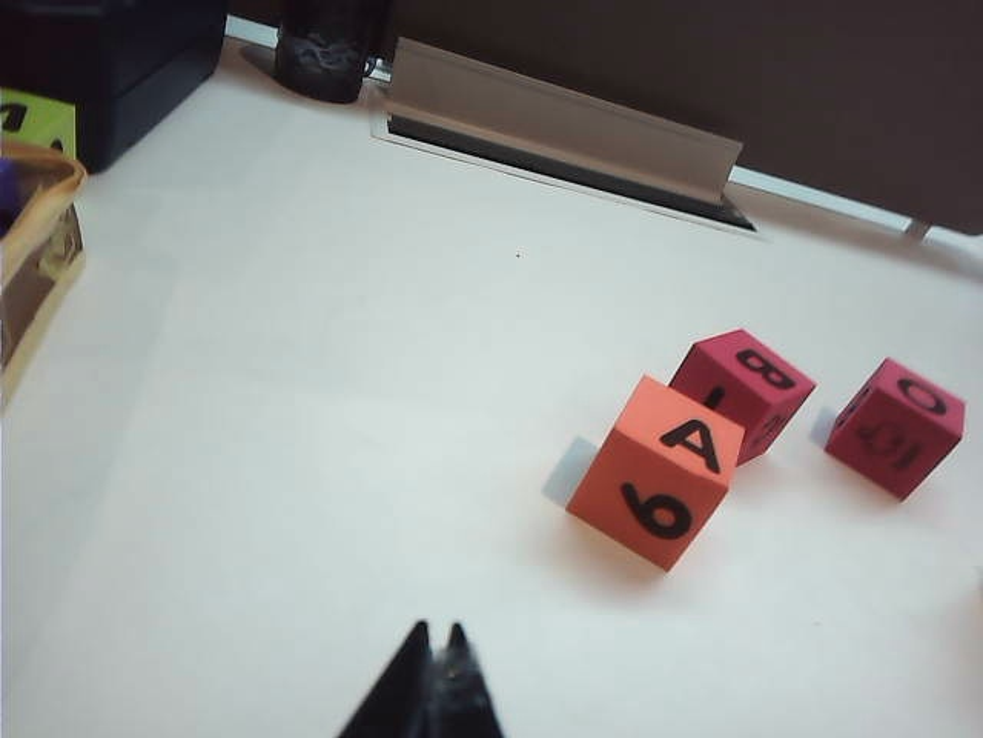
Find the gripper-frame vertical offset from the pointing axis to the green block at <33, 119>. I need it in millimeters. up by 25
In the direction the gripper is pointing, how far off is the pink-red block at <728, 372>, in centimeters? 24.1
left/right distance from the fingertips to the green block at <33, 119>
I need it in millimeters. left by 210
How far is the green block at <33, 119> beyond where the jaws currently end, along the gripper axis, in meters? 0.270
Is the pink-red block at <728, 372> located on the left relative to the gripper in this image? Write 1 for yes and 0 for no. 0
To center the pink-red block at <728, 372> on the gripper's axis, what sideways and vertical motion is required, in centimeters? right by 11.9 / down by 9.1
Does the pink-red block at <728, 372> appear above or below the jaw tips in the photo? above
